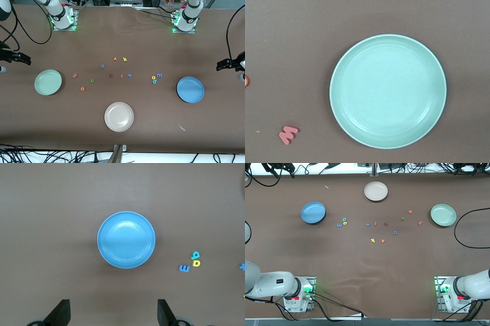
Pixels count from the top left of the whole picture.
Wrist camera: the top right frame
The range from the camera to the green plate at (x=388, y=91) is 54.3 cm.
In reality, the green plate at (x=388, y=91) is 19.8 cm wide.
